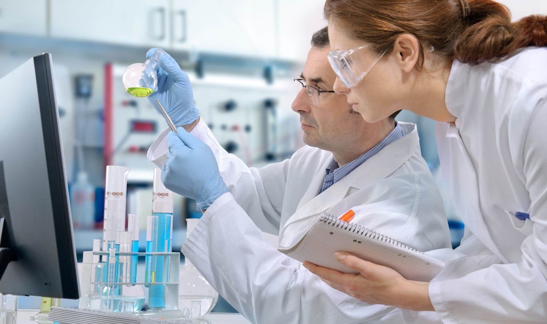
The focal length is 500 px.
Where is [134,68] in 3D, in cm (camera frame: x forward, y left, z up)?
(126, 35, 23)

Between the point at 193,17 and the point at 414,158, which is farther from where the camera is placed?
the point at 193,17

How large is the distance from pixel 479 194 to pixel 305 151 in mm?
740

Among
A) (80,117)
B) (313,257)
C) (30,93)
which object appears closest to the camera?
(30,93)

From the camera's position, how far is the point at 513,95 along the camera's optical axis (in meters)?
0.93

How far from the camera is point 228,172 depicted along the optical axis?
5.18ft

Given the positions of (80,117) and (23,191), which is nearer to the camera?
(23,191)

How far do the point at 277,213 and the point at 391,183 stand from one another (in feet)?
1.62

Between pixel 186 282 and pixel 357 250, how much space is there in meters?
0.65

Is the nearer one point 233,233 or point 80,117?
point 233,233

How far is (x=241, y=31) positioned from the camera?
2.98 m

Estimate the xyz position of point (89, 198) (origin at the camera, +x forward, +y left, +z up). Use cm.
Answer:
(266, 97, -19)

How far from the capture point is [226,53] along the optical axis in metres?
2.95

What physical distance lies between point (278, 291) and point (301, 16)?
225 cm

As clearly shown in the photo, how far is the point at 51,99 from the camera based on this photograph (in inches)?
32.1

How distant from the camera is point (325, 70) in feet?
4.71

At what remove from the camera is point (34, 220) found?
85 cm

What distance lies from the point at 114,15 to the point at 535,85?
7.99ft

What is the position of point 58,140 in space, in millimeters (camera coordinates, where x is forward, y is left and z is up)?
(818, 349, 35)

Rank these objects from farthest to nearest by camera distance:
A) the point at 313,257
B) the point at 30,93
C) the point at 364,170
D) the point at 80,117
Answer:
the point at 80,117
the point at 364,170
the point at 313,257
the point at 30,93

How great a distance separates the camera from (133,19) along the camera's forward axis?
9.25ft

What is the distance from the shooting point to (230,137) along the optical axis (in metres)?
2.91

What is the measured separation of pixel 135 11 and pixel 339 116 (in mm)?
1851
